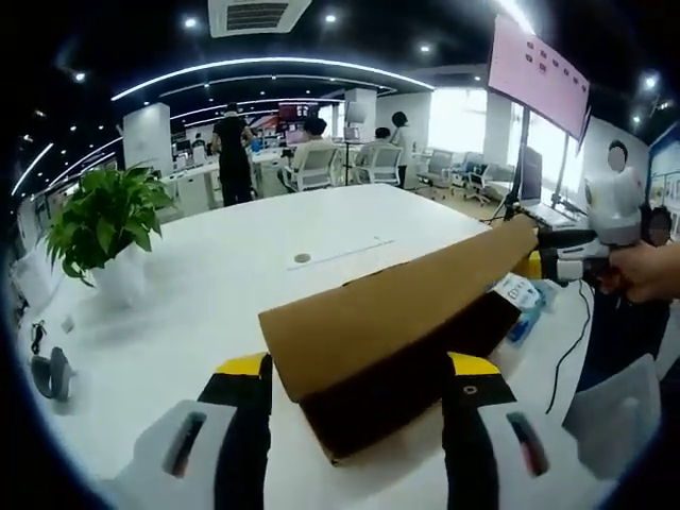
Distance, the surface at (283, 247) to the surface at (222, 220)?
A: 366 millimeters B: 137 millimeters C: 598 millimeters D: 224 millimeters
A
Can you see whether the surface at (210, 192) or the surface at (482, 196) is farther from the camera?
A: the surface at (482, 196) B: the surface at (210, 192)
A
Say the depth of the surface at (512, 288).
A: 334 millimeters B: 680 millimeters
A
From where the camera stands, is the surface at (222, 220) or the surface at (283, 247) closer?
A: the surface at (222, 220) B: the surface at (283, 247)
B
